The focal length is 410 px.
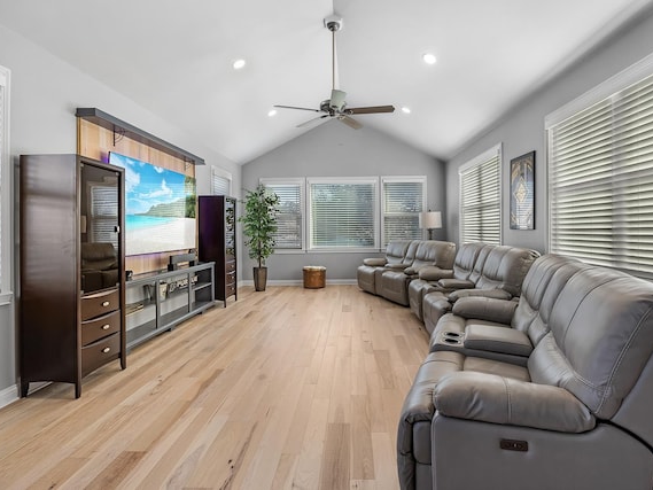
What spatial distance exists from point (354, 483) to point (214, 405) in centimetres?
124

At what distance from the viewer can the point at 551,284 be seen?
2320mm

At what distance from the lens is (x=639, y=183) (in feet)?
9.06

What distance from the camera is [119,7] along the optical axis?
3.07 metres

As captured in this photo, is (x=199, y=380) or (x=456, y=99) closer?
(x=199, y=380)

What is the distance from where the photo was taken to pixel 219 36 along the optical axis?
3946mm

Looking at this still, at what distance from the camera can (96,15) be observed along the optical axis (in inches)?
120

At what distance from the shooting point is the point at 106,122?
148 inches

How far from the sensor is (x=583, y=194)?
3.45 metres

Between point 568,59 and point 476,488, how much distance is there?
3.56 m

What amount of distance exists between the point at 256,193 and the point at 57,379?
18.0 ft

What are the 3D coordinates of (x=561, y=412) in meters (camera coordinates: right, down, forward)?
(0.79, 0.56, 1.34)

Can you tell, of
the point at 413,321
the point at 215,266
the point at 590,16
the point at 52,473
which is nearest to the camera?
the point at 52,473

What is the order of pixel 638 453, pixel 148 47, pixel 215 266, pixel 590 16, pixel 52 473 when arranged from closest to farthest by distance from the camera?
pixel 638 453, pixel 52 473, pixel 590 16, pixel 148 47, pixel 215 266

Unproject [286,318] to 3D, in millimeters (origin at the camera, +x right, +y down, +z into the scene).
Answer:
(-528, 969, 5358)

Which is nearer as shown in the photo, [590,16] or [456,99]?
[590,16]

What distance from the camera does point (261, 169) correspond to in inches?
332

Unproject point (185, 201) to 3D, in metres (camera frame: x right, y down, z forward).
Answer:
(-1.90, -0.59, 5.52)

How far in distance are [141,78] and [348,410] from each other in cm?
366

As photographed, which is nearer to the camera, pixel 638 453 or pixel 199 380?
pixel 638 453

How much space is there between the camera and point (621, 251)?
296cm

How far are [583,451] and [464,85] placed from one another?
4.34 m

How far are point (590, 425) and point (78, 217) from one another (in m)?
3.11
